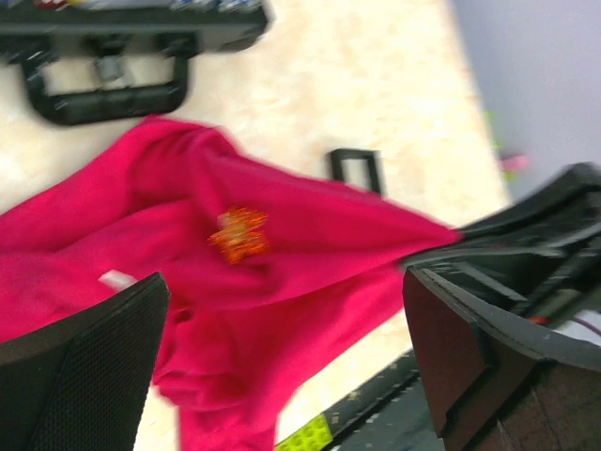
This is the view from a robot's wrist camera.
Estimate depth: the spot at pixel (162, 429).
333 mm
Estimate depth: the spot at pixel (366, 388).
475 mm
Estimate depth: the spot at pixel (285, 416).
403 mm
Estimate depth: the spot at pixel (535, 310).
255 mm
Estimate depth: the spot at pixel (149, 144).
347 mm
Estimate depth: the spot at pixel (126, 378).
106 mm
